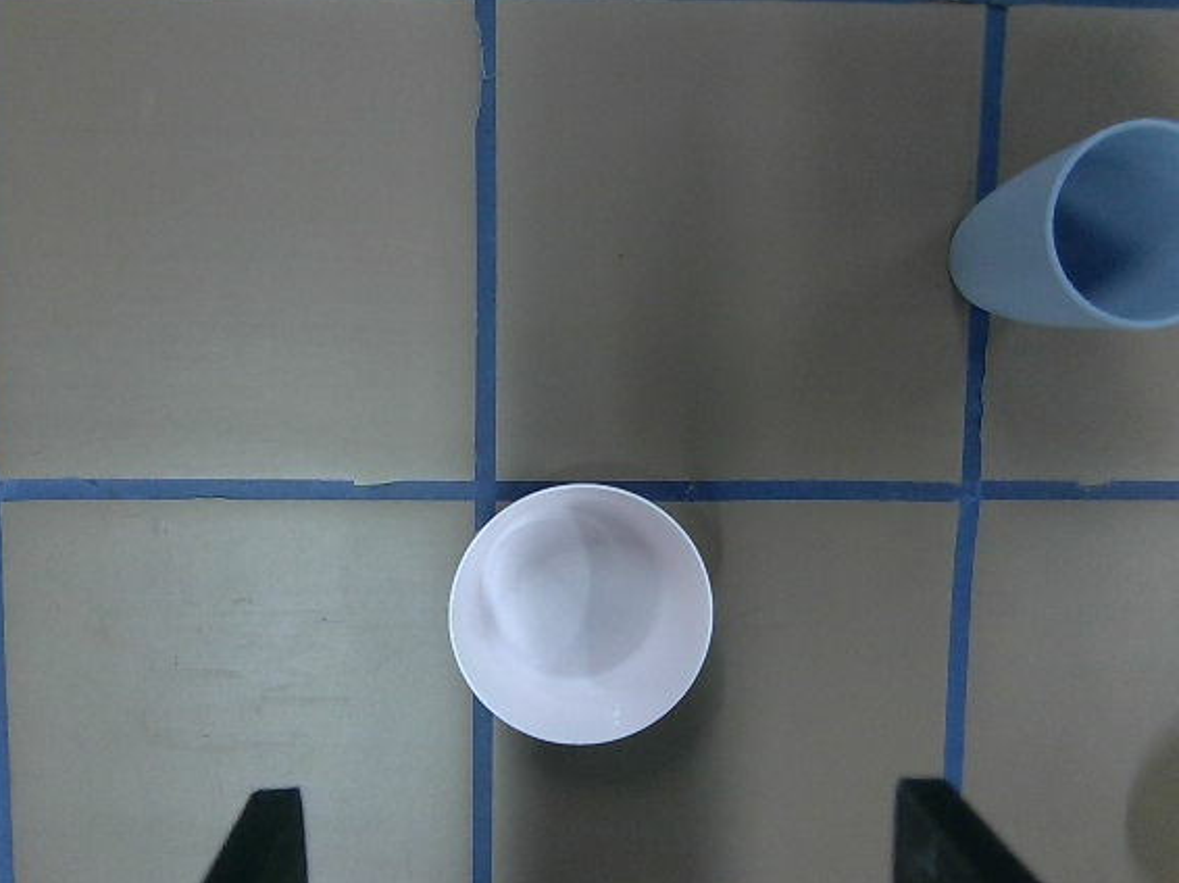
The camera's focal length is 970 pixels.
Measure the width of the pale pink bowl at (578, 613) from the image.

0.12 m

